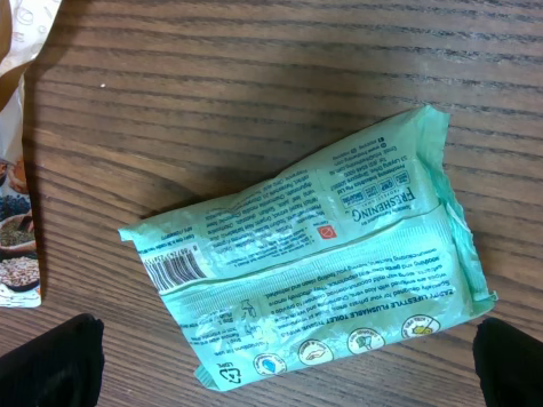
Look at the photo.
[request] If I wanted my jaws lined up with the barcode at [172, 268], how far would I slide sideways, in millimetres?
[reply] 46 millimetres left
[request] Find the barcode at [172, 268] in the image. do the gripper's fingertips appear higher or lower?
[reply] lower
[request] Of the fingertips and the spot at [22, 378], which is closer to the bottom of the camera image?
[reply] the spot at [22, 378]
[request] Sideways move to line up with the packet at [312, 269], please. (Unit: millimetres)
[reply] 5 millimetres right
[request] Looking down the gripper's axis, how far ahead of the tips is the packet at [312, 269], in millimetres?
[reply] ~33 millimetres
